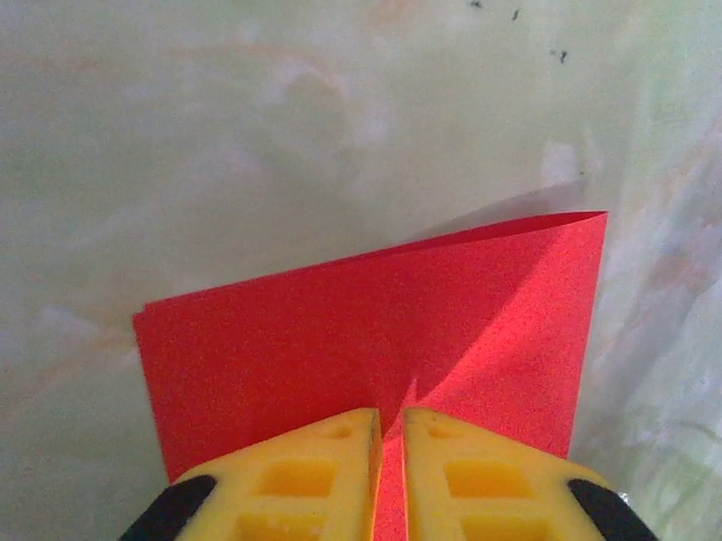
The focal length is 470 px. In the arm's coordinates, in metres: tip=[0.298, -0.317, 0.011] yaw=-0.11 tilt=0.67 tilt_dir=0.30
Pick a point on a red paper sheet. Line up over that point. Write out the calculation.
Red paper sheet: pixel (463, 324)
Where the gripper would land: (388, 400)
Gap right in the image ≈ 0.017 m
Gap up in the image ≈ 0.013 m
Image right, in the arm's axes = (cos(yaw), sin(yaw)) = (cos(-0.11), sin(-0.11)) = (0.994, -0.110)
Image up, in the arm's axes = (-sin(yaw), cos(yaw)) = (0.110, 0.994)
Move = gap right · image right + gap up · image up = 0.017 · (0.994, -0.110) + 0.013 · (0.110, 0.994) = (0.018, 0.011) m
Goal = tip + move = (0.298, -0.317) + (0.018, 0.011) = (0.316, -0.306) m
Distance to move = √(0.018² + 0.011²) = 0.021 m
Lined up to begin with (within 0.02 m)? 0.021 ≥ 0.02, so no
